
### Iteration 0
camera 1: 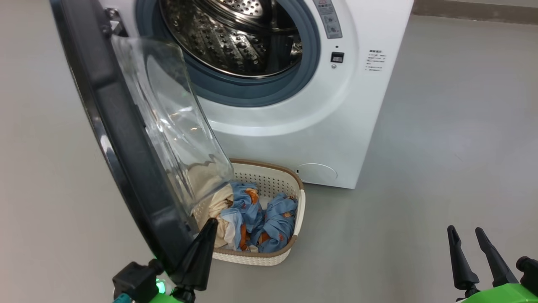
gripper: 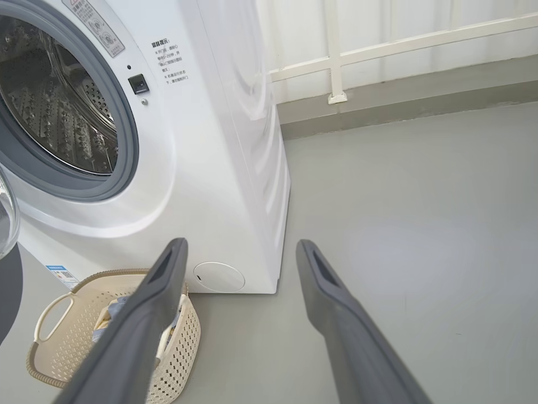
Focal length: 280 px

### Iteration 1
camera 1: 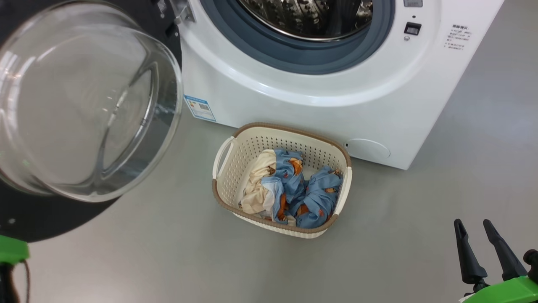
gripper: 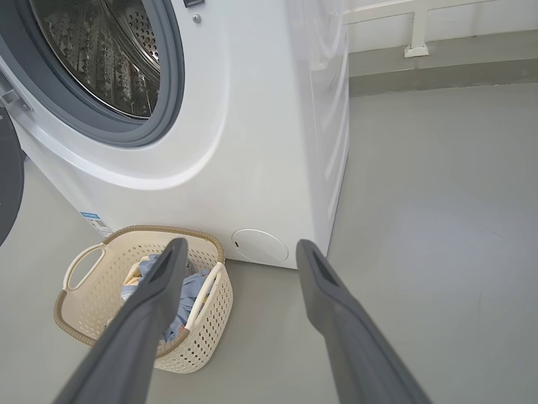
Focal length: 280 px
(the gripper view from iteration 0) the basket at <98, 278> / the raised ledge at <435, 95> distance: 114.6 cm
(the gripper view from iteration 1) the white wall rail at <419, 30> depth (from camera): 89.2 cm
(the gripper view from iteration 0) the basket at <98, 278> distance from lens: 53.9 cm
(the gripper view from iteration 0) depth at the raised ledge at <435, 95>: 99.6 cm
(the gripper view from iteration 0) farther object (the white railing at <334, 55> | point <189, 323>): the white railing at <334, 55>
